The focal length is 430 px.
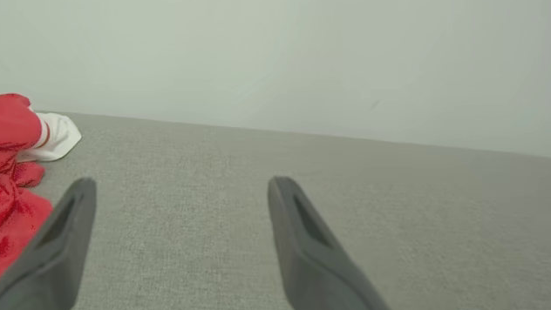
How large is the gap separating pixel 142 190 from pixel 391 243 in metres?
0.194

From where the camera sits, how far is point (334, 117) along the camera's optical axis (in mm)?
709

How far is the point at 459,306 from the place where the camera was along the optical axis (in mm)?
290

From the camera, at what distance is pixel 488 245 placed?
35.6 cm

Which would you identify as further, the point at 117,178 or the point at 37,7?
the point at 37,7

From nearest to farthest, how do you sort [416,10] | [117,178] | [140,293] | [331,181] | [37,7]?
[140,293] < [117,178] < [331,181] < [37,7] < [416,10]

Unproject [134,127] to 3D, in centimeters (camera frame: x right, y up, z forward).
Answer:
(-15.6, 3.2, 45.9)

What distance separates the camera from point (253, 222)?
32.2cm

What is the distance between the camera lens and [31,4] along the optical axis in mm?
563

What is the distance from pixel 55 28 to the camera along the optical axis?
1.908 ft

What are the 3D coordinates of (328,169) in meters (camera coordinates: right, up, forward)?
(0.049, -0.014, 0.427)

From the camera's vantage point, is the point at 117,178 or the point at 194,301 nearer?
the point at 194,301

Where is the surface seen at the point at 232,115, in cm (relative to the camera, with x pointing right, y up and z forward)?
(-6.8, 6.3, 67.9)

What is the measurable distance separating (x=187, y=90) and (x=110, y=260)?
43.0 cm

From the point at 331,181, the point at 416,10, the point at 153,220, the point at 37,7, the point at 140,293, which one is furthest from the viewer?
the point at 416,10

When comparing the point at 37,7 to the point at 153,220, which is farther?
the point at 37,7

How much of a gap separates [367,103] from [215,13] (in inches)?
10.69

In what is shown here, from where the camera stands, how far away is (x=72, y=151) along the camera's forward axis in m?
0.378

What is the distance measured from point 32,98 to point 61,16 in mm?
140

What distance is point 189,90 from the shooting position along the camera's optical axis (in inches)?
25.67

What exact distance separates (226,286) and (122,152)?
0.636ft

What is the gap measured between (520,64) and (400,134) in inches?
7.51

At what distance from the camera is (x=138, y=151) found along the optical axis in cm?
39.8
